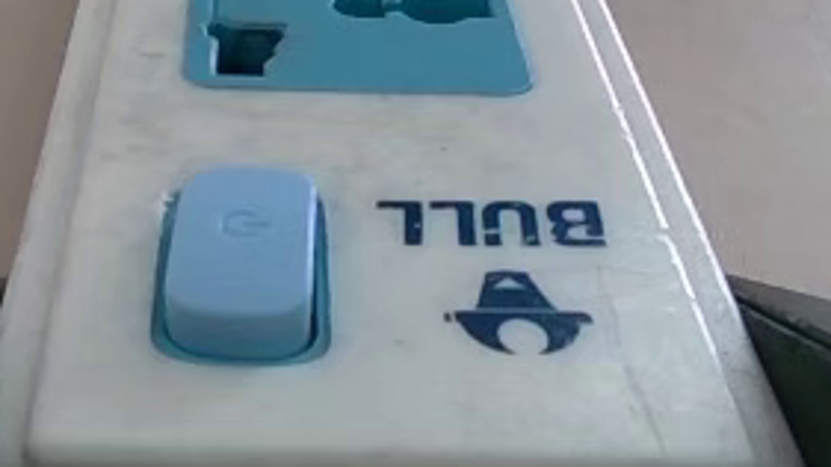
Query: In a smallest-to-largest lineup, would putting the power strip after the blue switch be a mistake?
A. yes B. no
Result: B. no
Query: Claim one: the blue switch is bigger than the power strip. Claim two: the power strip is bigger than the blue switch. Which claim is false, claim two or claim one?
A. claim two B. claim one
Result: B. claim one
